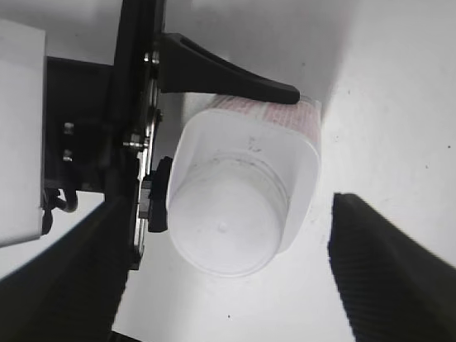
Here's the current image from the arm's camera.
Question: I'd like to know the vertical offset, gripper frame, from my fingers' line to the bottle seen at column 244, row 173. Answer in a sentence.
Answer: In gripper coordinates, the vertical delta from the gripper's pointing axis to the bottle seen at column 244, row 173 is 0.9 centimeters up.

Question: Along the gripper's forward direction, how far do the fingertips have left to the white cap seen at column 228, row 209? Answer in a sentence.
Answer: The fingertips would draw level with the white cap seen at column 228, row 209 after a forward move of 0.7 centimeters.

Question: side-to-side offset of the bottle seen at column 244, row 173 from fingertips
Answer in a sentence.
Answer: The side offset from the fingertips to the bottle seen at column 244, row 173 works out to 0.5 centimeters right.

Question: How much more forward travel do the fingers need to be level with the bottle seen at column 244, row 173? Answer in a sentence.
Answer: Counting only the direction the gripper points, the bottle seen at column 244, row 173 is ahead of the jaw tips by 1.5 centimeters.

